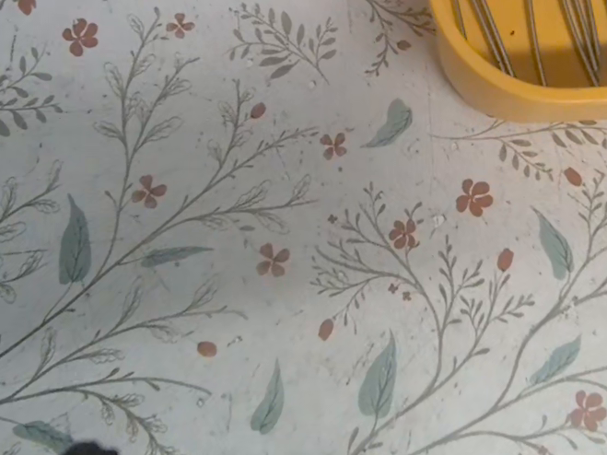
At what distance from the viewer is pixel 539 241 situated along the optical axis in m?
0.270

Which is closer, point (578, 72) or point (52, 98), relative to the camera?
point (578, 72)

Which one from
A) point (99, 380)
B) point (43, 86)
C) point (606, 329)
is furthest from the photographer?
point (43, 86)

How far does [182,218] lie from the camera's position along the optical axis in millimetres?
288

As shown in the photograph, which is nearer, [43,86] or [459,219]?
[459,219]

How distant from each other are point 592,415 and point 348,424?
10.2 cm

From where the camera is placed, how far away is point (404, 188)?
0.916ft

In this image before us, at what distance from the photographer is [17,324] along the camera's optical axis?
0.289 metres

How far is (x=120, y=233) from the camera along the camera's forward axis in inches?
11.41

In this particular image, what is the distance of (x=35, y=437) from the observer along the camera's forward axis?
0.924 feet

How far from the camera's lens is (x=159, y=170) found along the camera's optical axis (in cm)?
29.2

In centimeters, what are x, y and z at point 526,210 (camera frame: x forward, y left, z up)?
(27.2, -10.2, 0.7)

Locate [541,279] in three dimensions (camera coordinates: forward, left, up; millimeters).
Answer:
(267, -106, -21)

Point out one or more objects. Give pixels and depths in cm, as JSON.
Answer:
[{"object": "white vine-printed desktop", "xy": [194, 142], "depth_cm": 29.2}]

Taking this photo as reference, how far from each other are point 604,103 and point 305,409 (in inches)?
6.51

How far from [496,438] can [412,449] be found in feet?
0.114

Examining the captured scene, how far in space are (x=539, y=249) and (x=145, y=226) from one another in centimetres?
17.4

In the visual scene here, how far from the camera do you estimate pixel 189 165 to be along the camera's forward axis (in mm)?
291
